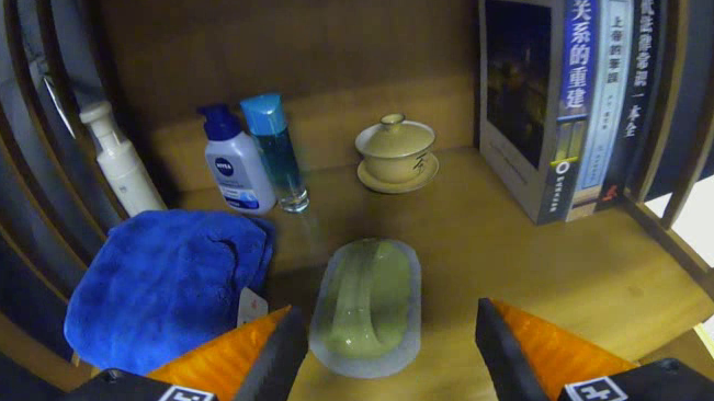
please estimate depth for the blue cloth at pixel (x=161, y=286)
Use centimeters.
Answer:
around 24.3 cm
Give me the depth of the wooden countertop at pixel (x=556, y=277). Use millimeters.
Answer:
around 267 mm
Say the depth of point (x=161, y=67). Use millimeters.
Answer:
around 367 mm
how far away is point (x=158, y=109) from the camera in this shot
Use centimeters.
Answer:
around 40.4 cm
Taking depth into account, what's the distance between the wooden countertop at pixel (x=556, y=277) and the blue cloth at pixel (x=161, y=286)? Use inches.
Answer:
around 12.6 in
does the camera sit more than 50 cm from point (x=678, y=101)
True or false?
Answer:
false
